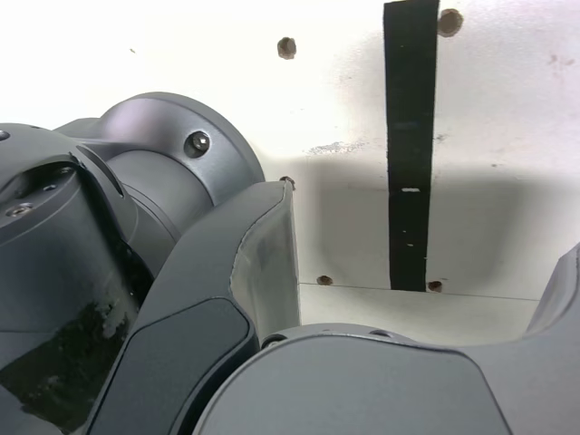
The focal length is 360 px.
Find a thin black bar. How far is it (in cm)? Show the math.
Position in the image: (410, 110)
Edges: (387, 144), (432, 146)
Size in pixels = sqrt((432 - 387)^2 + (146 - 144)^2) = 45 px
Actual size: about 2.0 cm
Distance from the camera = focal length * actual size / size in pixels = 360 * 2.0 / 45 = 16.0 cm
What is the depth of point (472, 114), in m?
0.147
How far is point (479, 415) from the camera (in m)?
0.048
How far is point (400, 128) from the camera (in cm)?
15.8
